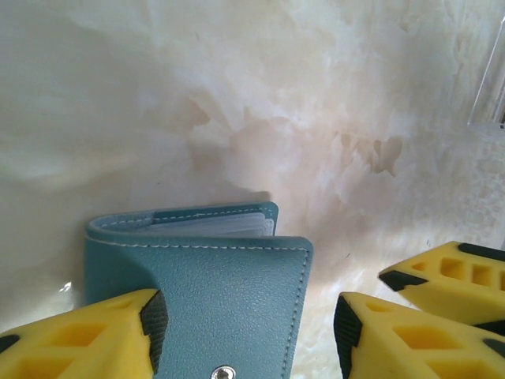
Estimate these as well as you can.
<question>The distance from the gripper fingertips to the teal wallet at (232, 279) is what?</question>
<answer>0.4 inches</answer>
